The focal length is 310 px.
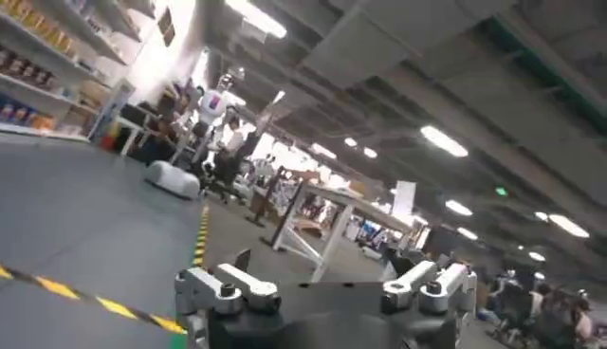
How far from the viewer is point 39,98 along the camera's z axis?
273.4 centimetres

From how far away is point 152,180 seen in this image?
3.802 meters

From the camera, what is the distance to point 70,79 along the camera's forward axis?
3.141m

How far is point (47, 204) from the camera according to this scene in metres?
1.552

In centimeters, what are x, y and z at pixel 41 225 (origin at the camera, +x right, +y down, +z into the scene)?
(-112.7, 19.8, 129.9)

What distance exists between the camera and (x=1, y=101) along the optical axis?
7.401ft

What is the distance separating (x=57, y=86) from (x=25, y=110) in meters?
0.410

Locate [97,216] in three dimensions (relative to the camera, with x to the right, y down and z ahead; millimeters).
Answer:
(-1190, 216, 1745)

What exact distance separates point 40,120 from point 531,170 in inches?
309.68

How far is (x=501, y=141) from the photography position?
6.062 metres

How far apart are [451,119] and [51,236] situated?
610.8 centimetres

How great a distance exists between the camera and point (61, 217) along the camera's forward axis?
148.3 cm

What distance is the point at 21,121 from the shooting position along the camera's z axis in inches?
101.44

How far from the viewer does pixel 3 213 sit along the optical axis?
1.227 meters

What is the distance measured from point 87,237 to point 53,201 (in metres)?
0.428

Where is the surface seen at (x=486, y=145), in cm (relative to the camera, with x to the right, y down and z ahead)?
(353.4, -64.9, 601.0)
